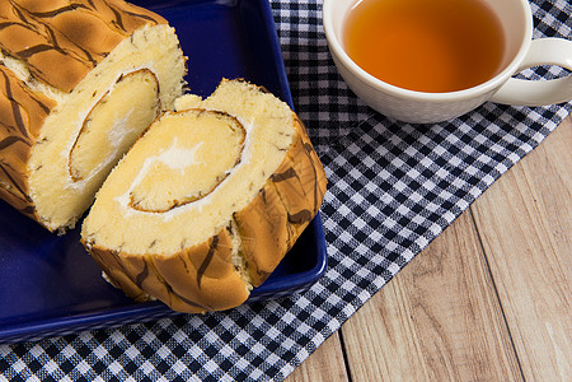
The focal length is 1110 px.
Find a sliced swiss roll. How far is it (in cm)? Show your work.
Location: (206, 200)
Opposite edges: (115, 284), (298, 119)
Span in the image = sqrt((298 - 115)^2 + (284 - 119)^2) = 246 px
Real span: about 10.2 cm
Depth = focal length * real span / span in the image = 1110 * 10.2 / 246 = 46.0 cm
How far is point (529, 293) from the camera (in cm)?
50.1
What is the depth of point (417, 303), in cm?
49.9
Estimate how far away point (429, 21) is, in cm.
52.3
